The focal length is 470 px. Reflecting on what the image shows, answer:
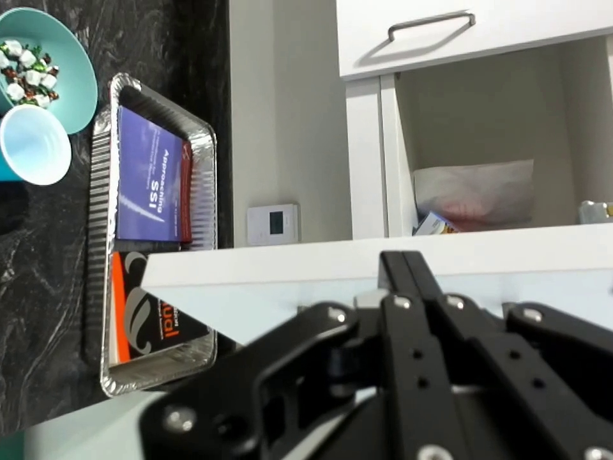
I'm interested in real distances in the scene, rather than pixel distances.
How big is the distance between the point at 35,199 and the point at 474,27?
67.8cm

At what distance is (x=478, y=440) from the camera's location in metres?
0.082

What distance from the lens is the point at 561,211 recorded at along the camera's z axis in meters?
0.767

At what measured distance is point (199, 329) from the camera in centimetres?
99.3

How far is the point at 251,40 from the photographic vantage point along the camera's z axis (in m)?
1.107

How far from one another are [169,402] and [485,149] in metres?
0.830

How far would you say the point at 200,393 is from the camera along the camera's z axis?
0.302 ft

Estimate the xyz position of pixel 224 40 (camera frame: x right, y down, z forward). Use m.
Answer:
(-0.196, -0.455, 1.129)

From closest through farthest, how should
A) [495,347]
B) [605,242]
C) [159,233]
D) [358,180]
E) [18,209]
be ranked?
[495,347], [605,242], [358,180], [18,209], [159,233]

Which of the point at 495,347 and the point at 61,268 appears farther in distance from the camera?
the point at 61,268

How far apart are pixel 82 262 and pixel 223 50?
611 mm

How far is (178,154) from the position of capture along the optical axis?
1.008 metres

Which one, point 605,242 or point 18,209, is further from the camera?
point 18,209

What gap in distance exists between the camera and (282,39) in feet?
3.522

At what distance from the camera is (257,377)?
96 millimetres

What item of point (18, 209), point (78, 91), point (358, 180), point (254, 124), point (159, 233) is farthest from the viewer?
point (254, 124)

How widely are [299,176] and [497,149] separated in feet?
1.319

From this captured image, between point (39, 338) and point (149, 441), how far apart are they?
759mm

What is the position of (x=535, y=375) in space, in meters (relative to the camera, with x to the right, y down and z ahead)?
(0.044, 0.028, 0.090)

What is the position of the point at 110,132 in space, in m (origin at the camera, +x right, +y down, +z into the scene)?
(-0.333, -0.166, 0.806)

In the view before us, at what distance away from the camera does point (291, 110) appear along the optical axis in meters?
1.042

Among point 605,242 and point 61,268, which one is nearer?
point 605,242

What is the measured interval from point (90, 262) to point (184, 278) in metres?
0.652
